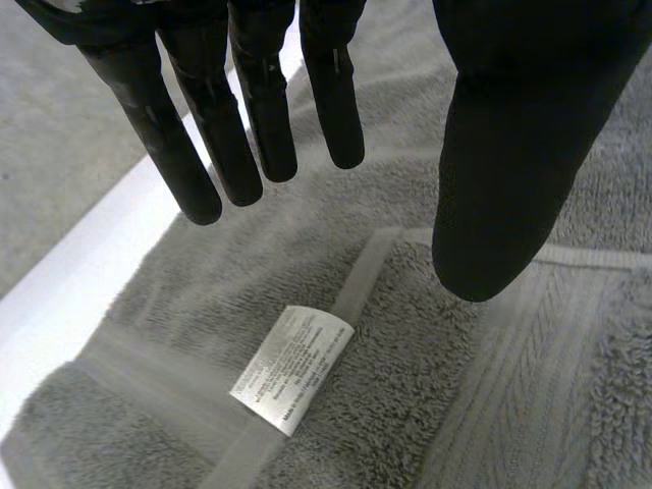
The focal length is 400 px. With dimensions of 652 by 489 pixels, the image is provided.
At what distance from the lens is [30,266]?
1.811 feet

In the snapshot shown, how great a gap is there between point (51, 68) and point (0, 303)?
12.59 inches

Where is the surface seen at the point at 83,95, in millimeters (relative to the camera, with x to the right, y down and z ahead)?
(-342, -214, 556)

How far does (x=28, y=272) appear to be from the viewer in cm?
55.1

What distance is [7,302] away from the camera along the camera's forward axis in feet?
1.697

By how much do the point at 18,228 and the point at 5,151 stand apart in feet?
0.335

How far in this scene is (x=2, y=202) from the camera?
52.1 centimetres

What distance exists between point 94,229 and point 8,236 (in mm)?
120

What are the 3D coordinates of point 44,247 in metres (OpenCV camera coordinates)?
(-0.399, -0.001, 0.559)

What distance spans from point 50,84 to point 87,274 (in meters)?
0.283

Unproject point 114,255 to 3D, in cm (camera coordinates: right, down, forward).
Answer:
(-23.3, 0.8, 43.7)

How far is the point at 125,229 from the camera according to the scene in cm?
46.7

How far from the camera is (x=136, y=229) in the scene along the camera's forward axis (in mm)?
451

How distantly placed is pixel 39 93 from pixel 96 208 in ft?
0.535

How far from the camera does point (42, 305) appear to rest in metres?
0.453

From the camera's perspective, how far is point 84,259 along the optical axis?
477 mm

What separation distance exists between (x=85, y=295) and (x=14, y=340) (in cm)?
10.3

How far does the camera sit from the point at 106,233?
0.493m
